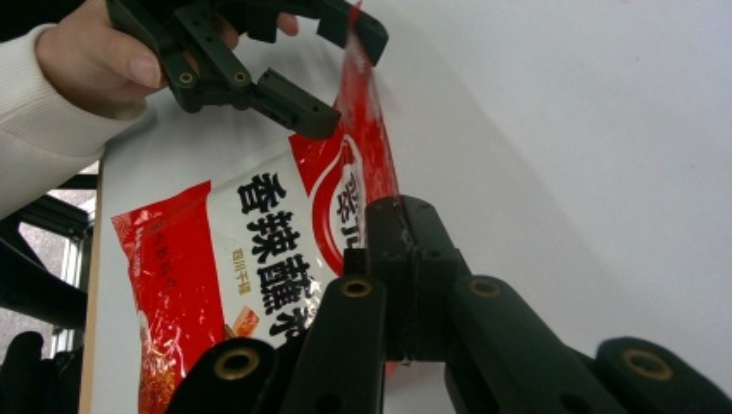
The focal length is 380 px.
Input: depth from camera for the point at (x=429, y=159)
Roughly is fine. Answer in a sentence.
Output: The point at (x=429, y=159) is at a depth of 0.20 metres.
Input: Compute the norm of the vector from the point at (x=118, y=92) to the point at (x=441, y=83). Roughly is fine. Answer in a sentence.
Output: A string stretched from the point at (x=118, y=92) to the point at (x=441, y=83) would measure 0.21 metres.
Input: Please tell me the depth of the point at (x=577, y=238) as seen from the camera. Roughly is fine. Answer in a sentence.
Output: The point at (x=577, y=238) has a depth from the camera of 0.16 metres.
